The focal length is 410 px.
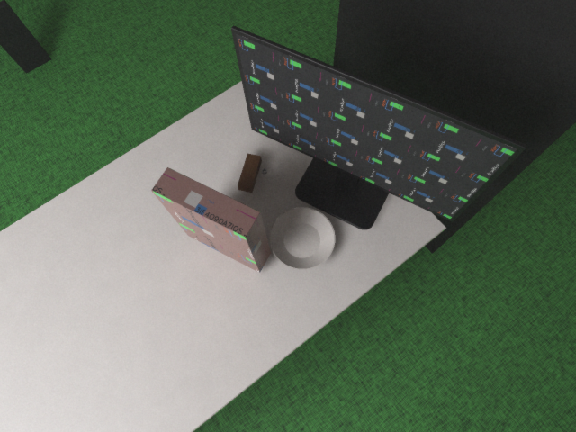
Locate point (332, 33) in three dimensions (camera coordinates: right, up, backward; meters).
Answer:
(0.236, 0.968, -2.188)

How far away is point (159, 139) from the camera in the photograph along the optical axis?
45.26 inches

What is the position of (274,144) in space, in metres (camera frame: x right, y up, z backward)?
(-0.038, 0.197, -1.132)

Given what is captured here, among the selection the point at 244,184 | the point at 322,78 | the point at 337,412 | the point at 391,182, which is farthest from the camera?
the point at 337,412

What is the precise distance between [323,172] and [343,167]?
115 millimetres

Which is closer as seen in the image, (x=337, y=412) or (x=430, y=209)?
(x=430, y=209)

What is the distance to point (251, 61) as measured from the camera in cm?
79.4

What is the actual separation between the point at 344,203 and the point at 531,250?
112.8cm

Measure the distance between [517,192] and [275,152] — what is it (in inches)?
49.97

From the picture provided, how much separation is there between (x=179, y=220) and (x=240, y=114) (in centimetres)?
40.4

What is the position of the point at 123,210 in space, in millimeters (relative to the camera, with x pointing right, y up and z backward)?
(-429, 15, -1075)

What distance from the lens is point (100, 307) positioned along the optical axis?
986 mm

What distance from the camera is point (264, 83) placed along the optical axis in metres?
0.836

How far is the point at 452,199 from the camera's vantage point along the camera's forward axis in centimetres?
85.9

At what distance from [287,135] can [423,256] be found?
102.1cm

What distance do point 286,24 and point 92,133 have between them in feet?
3.793

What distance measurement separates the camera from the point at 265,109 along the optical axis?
0.924 metres

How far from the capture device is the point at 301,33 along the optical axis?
2.194m

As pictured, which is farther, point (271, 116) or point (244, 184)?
point (244, 184)

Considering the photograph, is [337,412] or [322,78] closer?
[322,78]

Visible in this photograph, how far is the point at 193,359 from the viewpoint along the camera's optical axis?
0.937 metres

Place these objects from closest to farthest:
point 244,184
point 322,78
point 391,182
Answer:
point 322,78 < point 391,182 < point 244,184

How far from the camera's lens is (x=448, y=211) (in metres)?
0.910
